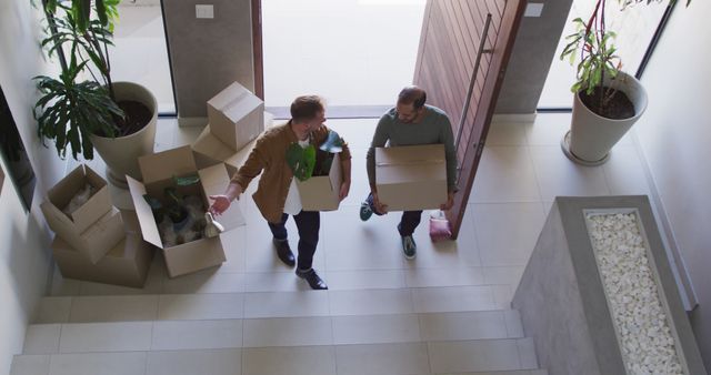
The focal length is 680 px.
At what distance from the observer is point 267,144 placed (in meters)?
3.28

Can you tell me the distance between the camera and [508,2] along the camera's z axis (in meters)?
3.26

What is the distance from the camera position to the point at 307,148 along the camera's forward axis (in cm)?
325

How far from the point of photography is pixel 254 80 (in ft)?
15.5

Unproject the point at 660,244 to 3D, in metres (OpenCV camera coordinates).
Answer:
(1.44, 0.27, 3.22)

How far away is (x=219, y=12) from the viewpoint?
4.30m

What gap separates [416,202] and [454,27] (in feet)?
3.94

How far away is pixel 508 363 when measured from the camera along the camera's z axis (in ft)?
11.5

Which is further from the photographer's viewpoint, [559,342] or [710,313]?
[710,313]

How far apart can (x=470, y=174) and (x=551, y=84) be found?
2.01 meters

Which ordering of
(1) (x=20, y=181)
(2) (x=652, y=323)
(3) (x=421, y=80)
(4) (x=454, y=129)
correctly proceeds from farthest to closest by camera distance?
1. (3) (x=421, y=80)
2. (4) (x=454, y=129)
3. (1) (x=20, y=181)
4. (2) (x=652, y=323)

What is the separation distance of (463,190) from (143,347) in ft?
6.55

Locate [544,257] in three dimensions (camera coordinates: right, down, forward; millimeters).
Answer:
(953, 355, 3432)

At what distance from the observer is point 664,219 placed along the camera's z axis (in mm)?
4652

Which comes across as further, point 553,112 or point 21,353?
point 553,112

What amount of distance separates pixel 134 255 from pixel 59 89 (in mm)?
1020

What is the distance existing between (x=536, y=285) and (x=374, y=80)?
2511 mm

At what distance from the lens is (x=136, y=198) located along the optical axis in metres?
3.86

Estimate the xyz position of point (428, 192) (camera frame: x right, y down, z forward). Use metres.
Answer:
(0.39, 0.03, 3.69)

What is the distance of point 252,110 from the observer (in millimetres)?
4367

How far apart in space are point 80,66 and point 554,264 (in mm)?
2768

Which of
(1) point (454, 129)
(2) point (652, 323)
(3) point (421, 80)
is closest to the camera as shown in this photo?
(2) point (652, 323)

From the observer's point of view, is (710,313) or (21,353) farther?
(710,313)
